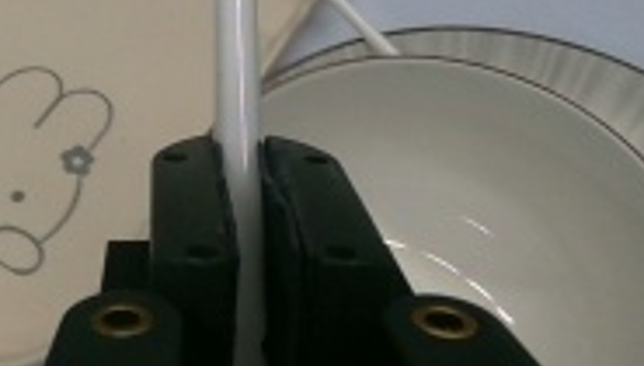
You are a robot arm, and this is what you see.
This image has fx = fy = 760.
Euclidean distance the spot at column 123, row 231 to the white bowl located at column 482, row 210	10.9 centimetres
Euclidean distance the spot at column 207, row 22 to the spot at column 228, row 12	18.1 centimetres
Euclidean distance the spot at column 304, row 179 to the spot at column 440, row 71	10.7 centimetres
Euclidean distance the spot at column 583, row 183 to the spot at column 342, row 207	11.9 centimetres
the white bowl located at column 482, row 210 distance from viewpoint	21.3 centimetres
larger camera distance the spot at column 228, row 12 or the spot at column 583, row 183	the spot at column 583, row 183
